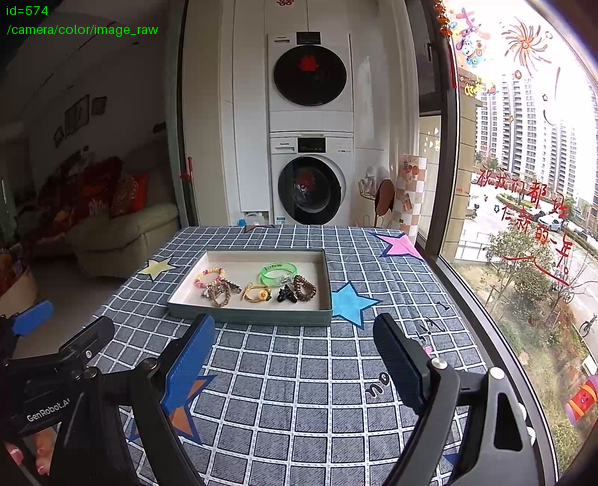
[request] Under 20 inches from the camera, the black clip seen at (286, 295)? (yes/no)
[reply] Yes.
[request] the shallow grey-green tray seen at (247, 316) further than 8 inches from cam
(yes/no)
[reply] Yes.
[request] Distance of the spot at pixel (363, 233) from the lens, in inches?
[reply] The depth is 27.1 inches.
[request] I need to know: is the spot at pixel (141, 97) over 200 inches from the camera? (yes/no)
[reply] No.
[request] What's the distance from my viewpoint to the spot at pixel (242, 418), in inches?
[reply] It's 8.7 inches away.
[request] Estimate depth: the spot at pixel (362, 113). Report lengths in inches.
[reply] Depth: 53.3 inches.
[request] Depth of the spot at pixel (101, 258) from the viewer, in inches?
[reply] Close to 47.0 inches.
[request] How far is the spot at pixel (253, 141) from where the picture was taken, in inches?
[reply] That's 59.2 inches.
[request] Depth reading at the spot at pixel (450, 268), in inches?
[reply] About 45.5 inches.
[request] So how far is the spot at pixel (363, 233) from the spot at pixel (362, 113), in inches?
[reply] Estimated: 46.5 inches.
